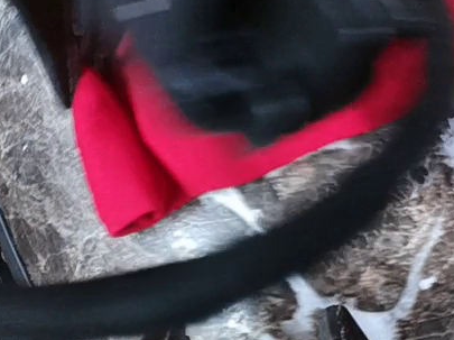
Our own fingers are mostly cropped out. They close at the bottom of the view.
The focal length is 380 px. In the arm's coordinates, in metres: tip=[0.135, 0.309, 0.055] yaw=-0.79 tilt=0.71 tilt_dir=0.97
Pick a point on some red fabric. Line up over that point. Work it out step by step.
Red fabric: pixel (148, 163)
Going straight down, the gripper lands at: (278, 293)
Gap right in the picture ≈ -0.042 m
Gap up in the picture ≈ 0.044 m
Picture right, in the arm's axes = (cos(yaw), sin(yaw)) = (cos(-0.79), sin(-0.79)) = (0.704, -0.710)
Picture up, in the arm's axes = (-sin(yaw), cos(yaw)) = (0.710, 0.704)
Move = gap right × picture right + gap up × picture up = -0.042 × (0.704, -0.710) + 0.044 × (0.710, 0.704) = (0.002, 0.061) m
Goal = tip + move = (0.135, 0.309) + (0.002, 0.061) = (0.137, 0.370) m
Length of the move = √(0.002² + 0.061²) = 0.061 m
Lined up before the move (within 0.02 m)? 0.061 ≥ 0.02, so no
